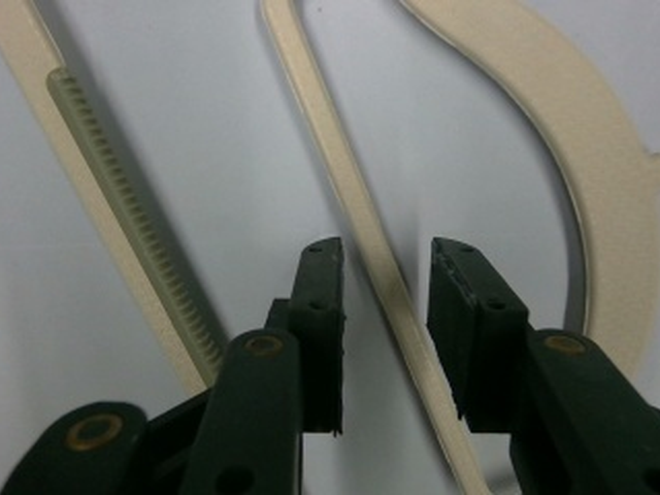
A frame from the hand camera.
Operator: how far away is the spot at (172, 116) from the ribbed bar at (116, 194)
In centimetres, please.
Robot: around 2.7 cm
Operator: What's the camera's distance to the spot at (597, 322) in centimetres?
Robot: around 9.9 cm
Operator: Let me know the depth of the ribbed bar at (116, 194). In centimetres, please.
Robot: around 9.3 cm
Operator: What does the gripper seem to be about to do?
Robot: Grasp the thin beige bar
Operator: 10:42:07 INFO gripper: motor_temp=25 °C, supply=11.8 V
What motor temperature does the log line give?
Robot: 25 °C
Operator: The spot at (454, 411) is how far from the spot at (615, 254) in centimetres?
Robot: around 5.7 cm
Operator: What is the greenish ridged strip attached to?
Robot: It is on the edge of the beige bar at the left.
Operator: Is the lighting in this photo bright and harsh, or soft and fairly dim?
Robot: The lighting is soft and fairly dim, with gentle shadows.
